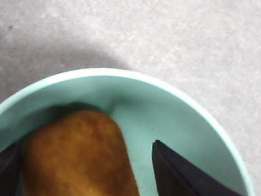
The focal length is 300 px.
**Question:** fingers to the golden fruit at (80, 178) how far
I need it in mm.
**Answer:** 12

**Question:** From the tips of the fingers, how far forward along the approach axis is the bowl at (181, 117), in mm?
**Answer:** 11

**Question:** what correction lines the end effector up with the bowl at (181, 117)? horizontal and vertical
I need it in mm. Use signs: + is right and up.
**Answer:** (40, 9)

